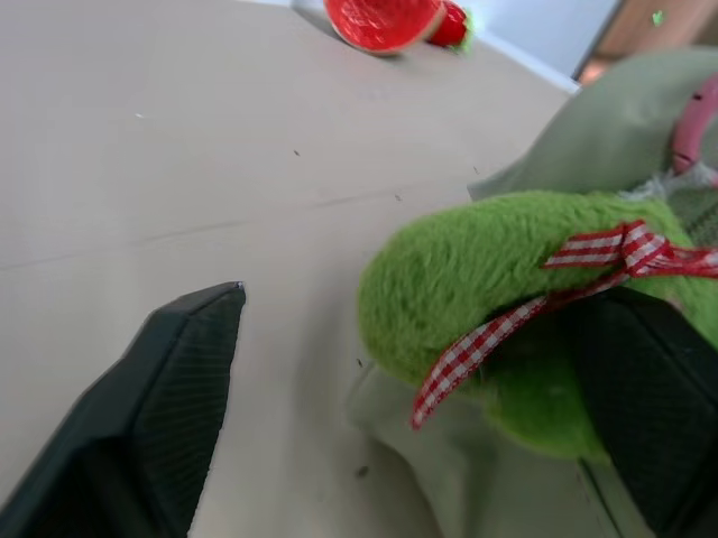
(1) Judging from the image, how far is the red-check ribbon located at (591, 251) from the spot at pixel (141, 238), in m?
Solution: About 0.201 m
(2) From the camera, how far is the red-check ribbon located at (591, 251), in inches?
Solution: About 3.1 in
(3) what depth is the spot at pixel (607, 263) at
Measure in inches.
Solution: About 3.1 in
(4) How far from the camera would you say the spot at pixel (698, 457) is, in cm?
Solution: About 6.0 cm
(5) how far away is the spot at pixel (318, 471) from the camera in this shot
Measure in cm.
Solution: About 15.4 cm
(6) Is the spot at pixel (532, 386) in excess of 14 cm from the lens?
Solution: No
